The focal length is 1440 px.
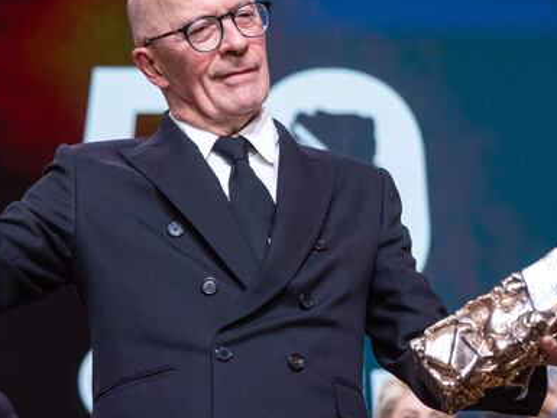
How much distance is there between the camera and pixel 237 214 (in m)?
1.73

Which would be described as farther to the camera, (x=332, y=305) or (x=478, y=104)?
(x=478, y=104)

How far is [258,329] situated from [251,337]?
0.04ft

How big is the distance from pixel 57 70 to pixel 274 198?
3.87 meters

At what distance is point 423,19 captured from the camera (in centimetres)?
578

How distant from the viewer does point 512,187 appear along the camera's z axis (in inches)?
226

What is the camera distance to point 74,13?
556 centimetres

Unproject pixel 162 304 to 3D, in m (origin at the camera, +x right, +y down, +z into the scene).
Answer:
(-0.13, 0.11, 1.64)

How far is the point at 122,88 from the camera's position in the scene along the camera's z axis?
5495 millimetres

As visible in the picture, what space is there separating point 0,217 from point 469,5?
434cm

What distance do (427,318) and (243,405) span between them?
0.30m

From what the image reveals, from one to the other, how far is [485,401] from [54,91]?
13.1 ft

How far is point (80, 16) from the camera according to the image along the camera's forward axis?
5.56m

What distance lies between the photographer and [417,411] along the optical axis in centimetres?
401

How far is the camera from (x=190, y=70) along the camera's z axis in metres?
1.88

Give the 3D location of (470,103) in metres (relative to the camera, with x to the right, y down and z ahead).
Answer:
(0.76, -0.42, 5.76)

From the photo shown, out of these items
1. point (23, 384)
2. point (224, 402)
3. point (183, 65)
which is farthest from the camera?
point (23, 384)

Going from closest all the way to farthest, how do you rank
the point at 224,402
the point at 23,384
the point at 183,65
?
the point at 224,402
the point at 183,65
the point at 23,384

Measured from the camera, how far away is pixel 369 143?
221 inches

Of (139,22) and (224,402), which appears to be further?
(139,22)

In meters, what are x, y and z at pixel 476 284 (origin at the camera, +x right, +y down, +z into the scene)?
(0.77, 0.29, 5.62)

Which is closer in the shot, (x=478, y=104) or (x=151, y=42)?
(x=151, y=42)

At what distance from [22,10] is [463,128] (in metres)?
1.80
